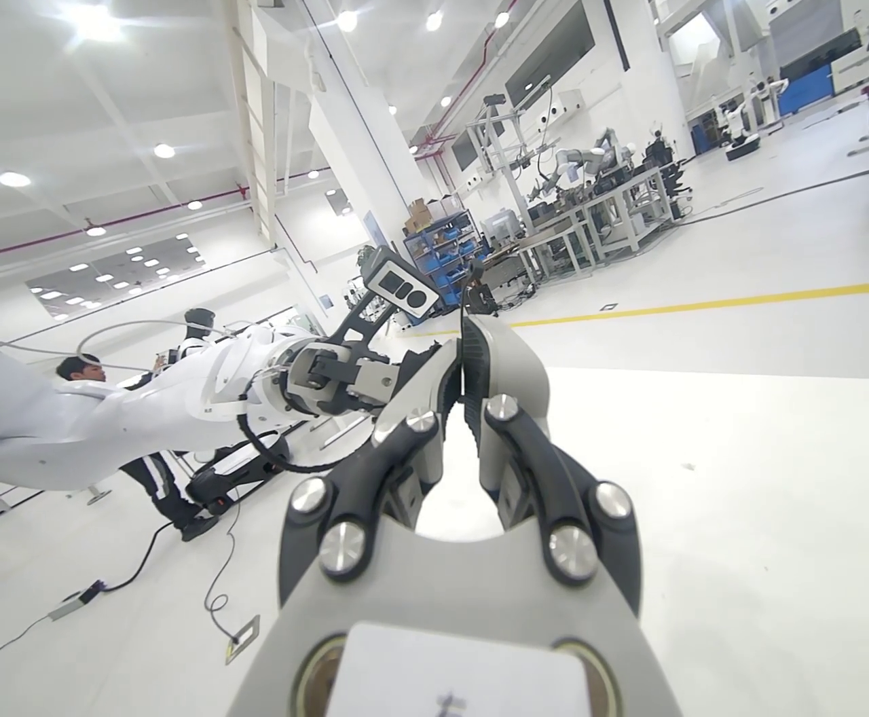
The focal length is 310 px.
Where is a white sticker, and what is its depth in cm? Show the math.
Location: (394, 671)
Endpoints: (339, 669), (583, 669)
Size in pixels = 583 - 339 = 244 px
True size ≈ 3.5 cm
Distance = focal length × true size / size in pixels = 310 × 3.5 / 244 = 4.4 cm
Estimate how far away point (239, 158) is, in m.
5.63
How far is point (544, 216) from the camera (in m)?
3.99
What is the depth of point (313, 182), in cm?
633.2
